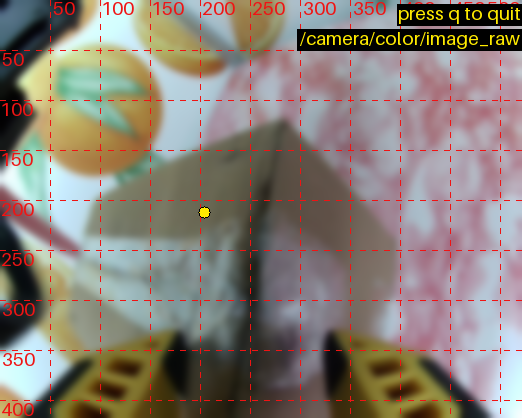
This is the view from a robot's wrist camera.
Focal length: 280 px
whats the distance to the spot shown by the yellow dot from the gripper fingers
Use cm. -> 4.9 centimeters
